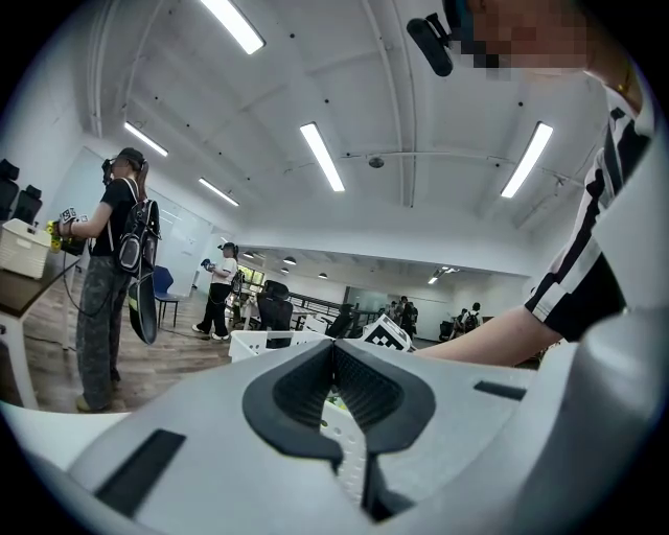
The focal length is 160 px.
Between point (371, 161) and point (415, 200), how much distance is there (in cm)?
177.7

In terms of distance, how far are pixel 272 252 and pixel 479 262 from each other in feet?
20.121

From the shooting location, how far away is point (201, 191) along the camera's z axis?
3616 mm

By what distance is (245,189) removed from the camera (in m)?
4.217

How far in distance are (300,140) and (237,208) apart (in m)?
3.619

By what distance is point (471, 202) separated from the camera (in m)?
2.514

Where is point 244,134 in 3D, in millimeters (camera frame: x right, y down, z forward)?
(-1815, -2668, 2438)

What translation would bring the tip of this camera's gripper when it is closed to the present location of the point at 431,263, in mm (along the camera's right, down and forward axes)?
(1974, -52, 2758)

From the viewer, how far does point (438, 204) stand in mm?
2988

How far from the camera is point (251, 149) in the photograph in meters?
2.870

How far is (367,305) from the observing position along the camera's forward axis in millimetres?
5015

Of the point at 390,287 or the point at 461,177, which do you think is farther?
the point at 390,287

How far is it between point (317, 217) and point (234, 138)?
2735mm

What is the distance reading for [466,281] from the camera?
4.681 m

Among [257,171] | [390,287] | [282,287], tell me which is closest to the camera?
[282,287]

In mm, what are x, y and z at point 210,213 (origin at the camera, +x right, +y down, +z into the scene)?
(-3802, -1567, 4086)

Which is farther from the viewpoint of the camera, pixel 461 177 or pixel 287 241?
pixel 287 241

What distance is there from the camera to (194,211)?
3628 millimetres

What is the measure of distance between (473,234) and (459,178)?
3.933 feet

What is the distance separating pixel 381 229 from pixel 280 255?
12.201 ft

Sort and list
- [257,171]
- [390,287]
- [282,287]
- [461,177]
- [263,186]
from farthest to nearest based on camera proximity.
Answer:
[390,287], [263,186], [257,171], [461,177], [282,287]

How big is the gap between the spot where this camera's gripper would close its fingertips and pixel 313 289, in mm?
5292

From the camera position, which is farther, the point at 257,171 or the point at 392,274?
the point at 392,274

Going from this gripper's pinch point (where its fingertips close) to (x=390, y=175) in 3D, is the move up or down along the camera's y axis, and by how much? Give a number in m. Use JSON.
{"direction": "up", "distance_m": 1.792}

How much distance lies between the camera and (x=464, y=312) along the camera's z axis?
4361 mm

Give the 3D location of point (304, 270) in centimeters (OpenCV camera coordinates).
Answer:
(-98.3, 22.4, 550.6)

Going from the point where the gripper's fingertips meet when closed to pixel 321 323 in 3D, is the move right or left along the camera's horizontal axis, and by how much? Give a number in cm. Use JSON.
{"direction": "left", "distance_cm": 11.7}
